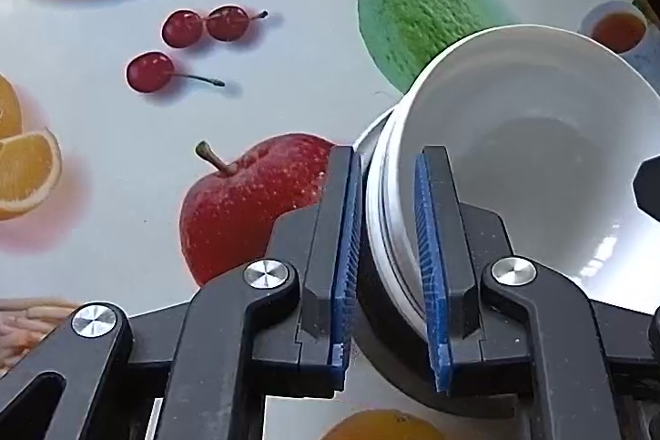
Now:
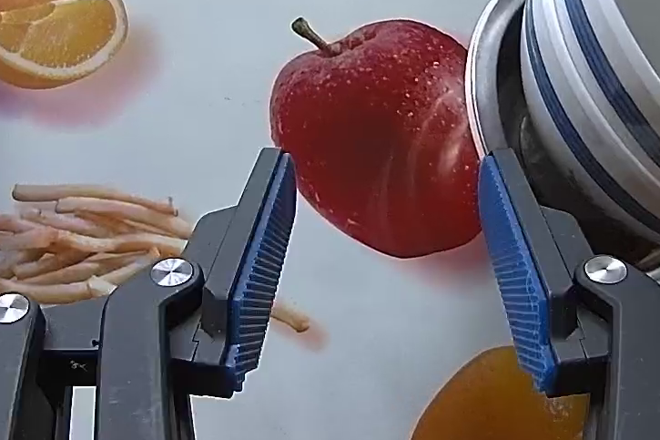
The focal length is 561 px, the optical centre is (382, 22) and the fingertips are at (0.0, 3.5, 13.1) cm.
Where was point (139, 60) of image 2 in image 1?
[74, 190]
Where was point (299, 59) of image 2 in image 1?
[202, 181]
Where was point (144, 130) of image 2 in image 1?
[83, 251]
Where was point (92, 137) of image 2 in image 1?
[45, 259]
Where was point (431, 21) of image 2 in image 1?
[320, 131]
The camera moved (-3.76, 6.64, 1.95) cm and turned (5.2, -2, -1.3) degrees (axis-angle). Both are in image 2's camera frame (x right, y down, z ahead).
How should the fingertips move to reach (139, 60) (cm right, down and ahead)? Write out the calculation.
Match in image 1: (74, 190)
Lens distortion: too large to triangulate
Depth ≈ 16.2 cm
Right of the camera ≈ -7.5 cm
Down from the camera ≈ 1.2 cm
Offset = (right, down, depth) − fingertips = (-7.5, 1.2, 16.2) − (0.0, 3.5, 13.1) = (-7.5, -2.3, 3.1) cm
Between the fingers? no
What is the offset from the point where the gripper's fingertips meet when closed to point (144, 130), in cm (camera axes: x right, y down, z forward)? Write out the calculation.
Match in image 1: (83, 251)
Lens distortion: too large to triangulate
Depth ≈ 15.0 cm
Right of the camera ≈ -6.9 cm
Down from the camera ≈ 3.1 cm
Offset = (right, down, depth) − fingertips = (-6.9, 3.1, 15.0) − (0.0, 3.5, 13.1) = (-6.9, -0.4, 1.9) cm
Between the fingers? no
